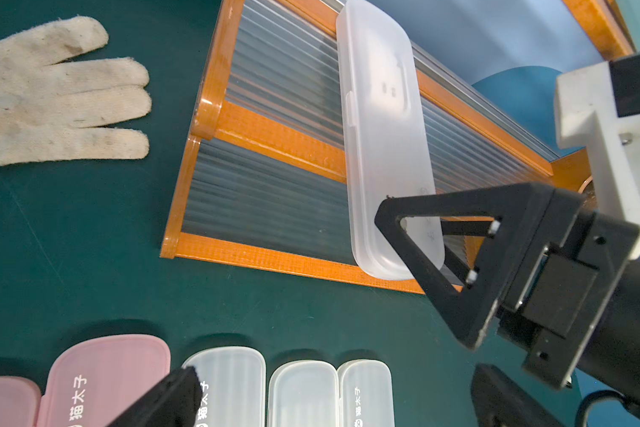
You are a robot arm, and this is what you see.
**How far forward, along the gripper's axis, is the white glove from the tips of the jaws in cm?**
17.1 centimeters.

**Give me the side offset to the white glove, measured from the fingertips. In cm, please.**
24.7 centimeters to the left.

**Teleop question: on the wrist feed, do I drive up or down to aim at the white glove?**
Up.

